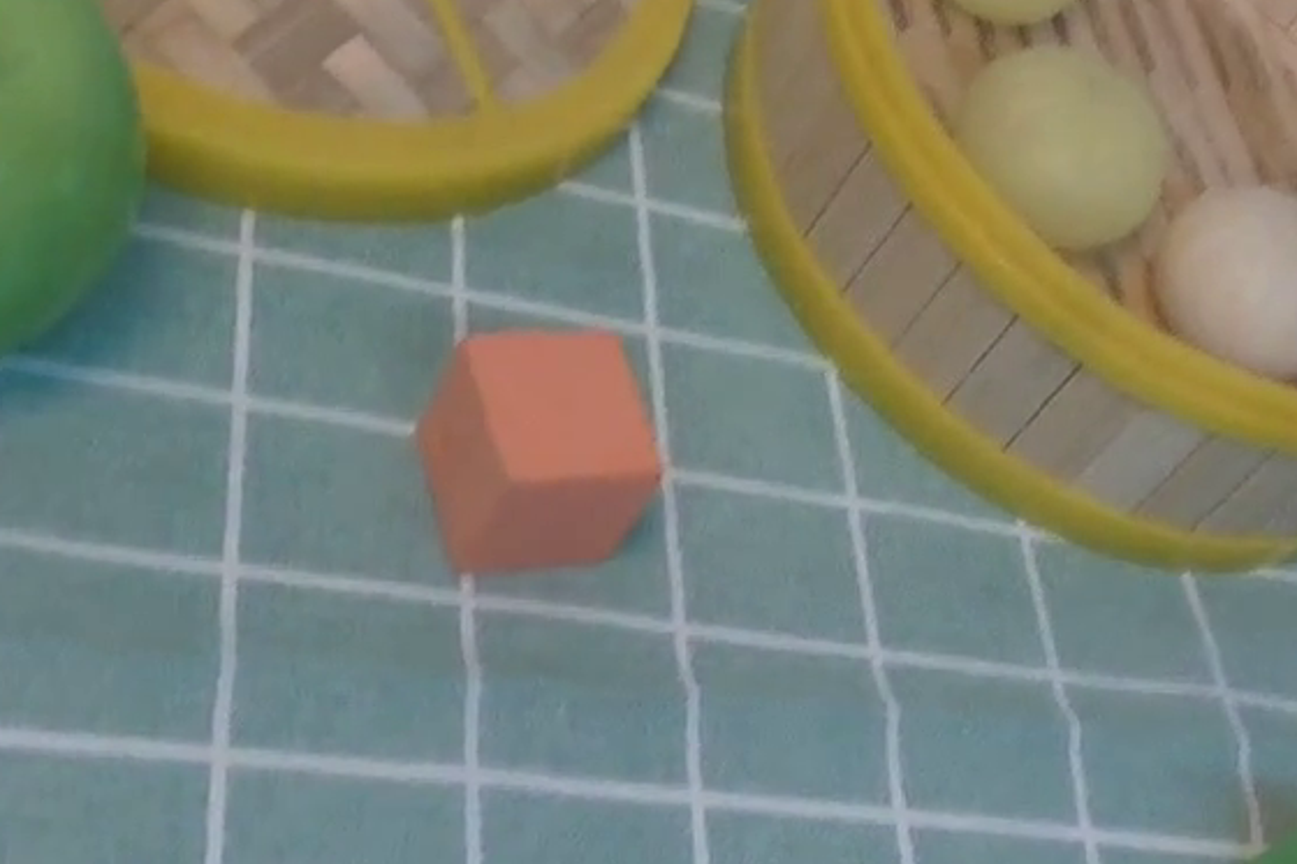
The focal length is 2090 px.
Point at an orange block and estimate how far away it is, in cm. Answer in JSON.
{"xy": [531, 438], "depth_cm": 42.4}
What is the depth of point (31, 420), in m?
0.414
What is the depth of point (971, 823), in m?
0.466
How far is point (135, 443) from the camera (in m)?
0.422
